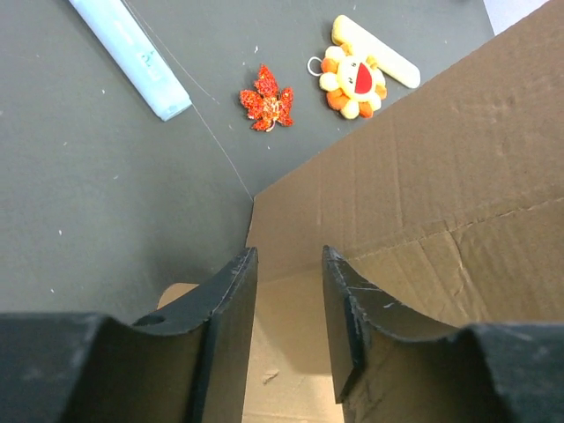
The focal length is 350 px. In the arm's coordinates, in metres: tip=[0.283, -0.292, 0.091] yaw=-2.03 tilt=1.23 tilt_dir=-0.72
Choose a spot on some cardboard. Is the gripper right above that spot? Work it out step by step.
Cardboard: at (439, 198)
Spot straight below the gripper: (218, 271)
Gap right in the image ≈ 0.019 m
Gap up in the image ≈ 0.014 m
Image right, in the arm's axes = (cos(yaw), sin(yaw)) = (cos(-2.03), sin(-2.03)) = (-0.443, -0.896)
Image up, in the arm's axes = (-sin(yaw), cos(yaw)) = (0.896, -0.443)
Move = gap right × image right + gap up × image up = 0.019 × (-0.443, -0.896) + 0.014 × (0.896, -0.443) = (0.004, -0.023) m
Goal = tip + move = (0.283, -0.292) + (0.004, -0.023) = (0.287, -0.315) m
Length of the move = √(0.004² + (-0.023)²) = 0.023 m
Lined up (within 0.02 m)? 0.023 ≥ 0.02, so no
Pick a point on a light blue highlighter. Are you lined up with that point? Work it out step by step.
Light blue highlighter: at (110, 21)
Spot straight below the gripper: (218, 271)
Gap right in the image ≈ -0.080 m
Gap up in the image ≈ 0.126 m
Image right, in the arm's axes = (cos(yaw), sin(yaw)) = (cos(-2.03), sin(-2.03)) = (-0.443, -0.896)
Image up, in the arm's axes = (-sin(yaw), cos(yaw)) = (0.896, -0.443)
Move = gap right × image right + gap up × image up = -0.080 × (-0.443, -0.896) + 0.126 × (0.896, -0.443) = (0.148, 0.016) m
Goal = tip + move = (0.283, -0.292) + (0.148, 0.016) = (0.431, -0.276) m
Length of the move = √(0.148² + 0.016²) = 0.149 m
Lined up (within 0.02 m)? 0.149 ≥ 0.02, so no
